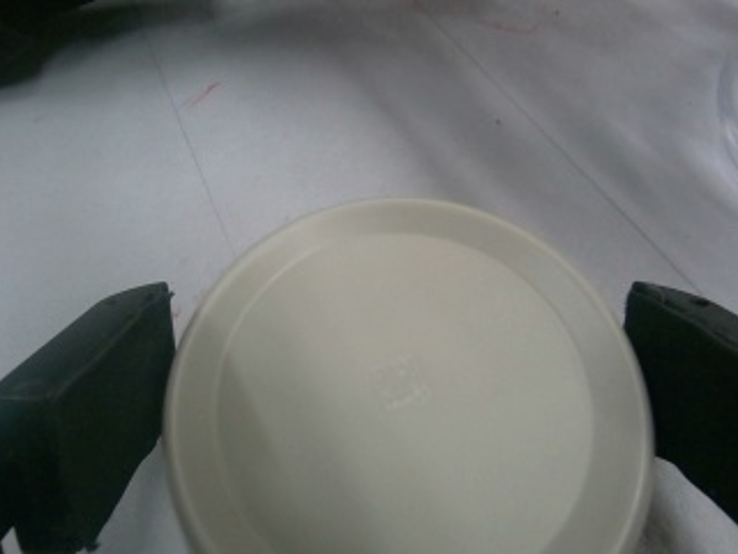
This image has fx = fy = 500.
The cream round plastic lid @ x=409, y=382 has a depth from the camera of 7.8 cm.
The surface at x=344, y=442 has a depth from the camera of 7.3 cm.
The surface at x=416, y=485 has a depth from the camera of 7.0 cm.
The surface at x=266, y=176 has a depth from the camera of 13.8 cm.
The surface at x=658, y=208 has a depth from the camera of 12.9 cm.
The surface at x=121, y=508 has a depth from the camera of 8.9 cm.
